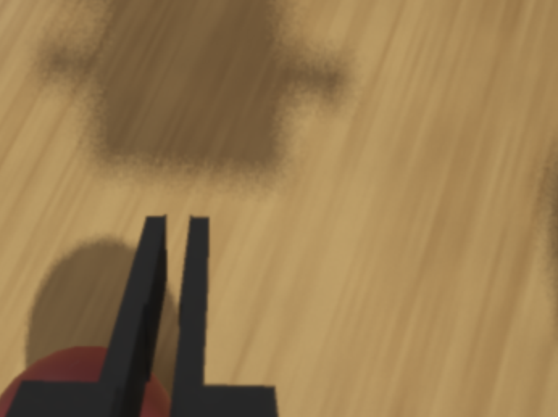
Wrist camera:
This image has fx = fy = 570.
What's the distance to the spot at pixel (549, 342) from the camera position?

About 19.5 cm.

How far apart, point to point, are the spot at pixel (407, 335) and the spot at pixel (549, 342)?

About 4.4 cm.

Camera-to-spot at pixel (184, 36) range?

About 22.3 cm.

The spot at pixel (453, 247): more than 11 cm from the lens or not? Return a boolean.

True

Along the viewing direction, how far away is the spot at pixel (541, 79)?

About 21.8 cm.

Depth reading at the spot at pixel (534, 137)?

About 21.3 cm.

